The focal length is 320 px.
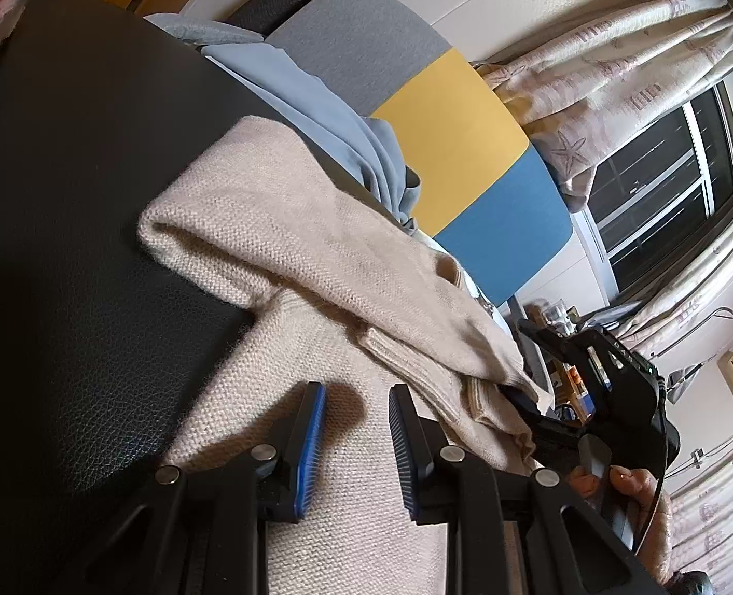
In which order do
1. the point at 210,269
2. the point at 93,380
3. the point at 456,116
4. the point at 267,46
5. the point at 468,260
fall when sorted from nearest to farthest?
the point at 93,380 → the point at 210,269 → the point at 267,46 → the point at 456,116 → the point at 468,260

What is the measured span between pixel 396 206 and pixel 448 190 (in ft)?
0.753

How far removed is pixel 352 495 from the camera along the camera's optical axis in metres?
0.103

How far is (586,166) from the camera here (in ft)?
2.606

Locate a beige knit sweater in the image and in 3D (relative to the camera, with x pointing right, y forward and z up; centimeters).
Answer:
(322, 278), at (-1.9, 14.1, 0.9)

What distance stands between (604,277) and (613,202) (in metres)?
0.395

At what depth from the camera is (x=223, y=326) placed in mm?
124

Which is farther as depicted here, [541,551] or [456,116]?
[456,116]

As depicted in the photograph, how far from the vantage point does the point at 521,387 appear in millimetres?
251

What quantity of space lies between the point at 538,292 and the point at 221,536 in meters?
1.568

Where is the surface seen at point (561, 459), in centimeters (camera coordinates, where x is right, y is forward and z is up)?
(16.9, 21.0, -13.7)

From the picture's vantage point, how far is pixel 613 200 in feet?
3.819

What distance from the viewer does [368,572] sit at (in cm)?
8.4

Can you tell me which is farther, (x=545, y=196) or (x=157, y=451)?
(x=545, y=196)

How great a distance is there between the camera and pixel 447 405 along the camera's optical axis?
0.595 ft

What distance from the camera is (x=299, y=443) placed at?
0.083m

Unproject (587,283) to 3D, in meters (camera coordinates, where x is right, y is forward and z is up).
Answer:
(1.119, 1.334, 0.078)

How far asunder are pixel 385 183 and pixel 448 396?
0.547m

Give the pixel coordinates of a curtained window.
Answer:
(675, 174)
